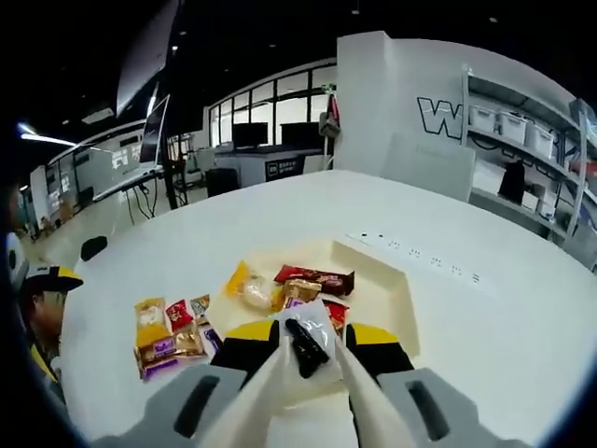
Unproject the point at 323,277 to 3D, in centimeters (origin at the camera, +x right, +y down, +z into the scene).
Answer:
(1.6, 5.2, 23.2)

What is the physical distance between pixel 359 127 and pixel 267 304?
2.51 m

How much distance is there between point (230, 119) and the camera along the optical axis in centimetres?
436.8

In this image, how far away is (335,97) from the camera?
210.9cm

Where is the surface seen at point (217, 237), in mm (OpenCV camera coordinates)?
(-179, 7, 353)

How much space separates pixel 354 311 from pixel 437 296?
124mm

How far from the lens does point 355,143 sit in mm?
2265

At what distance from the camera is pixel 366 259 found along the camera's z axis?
249mm

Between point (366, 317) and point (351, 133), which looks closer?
point (366, 317)

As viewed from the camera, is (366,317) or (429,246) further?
(429,246)

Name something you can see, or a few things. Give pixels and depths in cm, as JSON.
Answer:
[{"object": "cream tray", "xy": [396, 280], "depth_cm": 21.8}, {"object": "flush power strip", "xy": [420, 253], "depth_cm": 31.4}]

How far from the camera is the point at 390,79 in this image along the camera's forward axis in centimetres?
170.2

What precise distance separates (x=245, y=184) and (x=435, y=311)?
2.39 metres

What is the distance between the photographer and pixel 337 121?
2216 millimetres

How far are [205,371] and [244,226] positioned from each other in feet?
1.20

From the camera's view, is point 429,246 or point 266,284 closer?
point 266,284

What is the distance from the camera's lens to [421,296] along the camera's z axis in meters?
0.22

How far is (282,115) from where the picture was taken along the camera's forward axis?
11.659 ft
